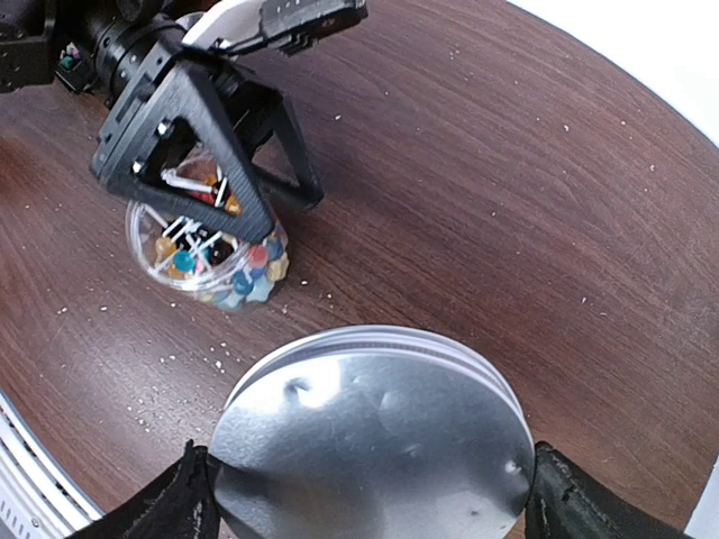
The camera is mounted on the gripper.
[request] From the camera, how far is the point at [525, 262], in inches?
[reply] Approx. 11.5 in
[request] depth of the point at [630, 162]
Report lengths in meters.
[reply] Approx. 0.321 m
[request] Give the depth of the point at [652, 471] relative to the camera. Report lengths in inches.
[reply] Approx. 9.6 in
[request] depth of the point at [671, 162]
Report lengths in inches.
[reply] Approx. 12.8 in
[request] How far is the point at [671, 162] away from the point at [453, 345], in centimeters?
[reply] Approx. 43.0 cm
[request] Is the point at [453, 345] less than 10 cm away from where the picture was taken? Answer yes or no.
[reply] Yes
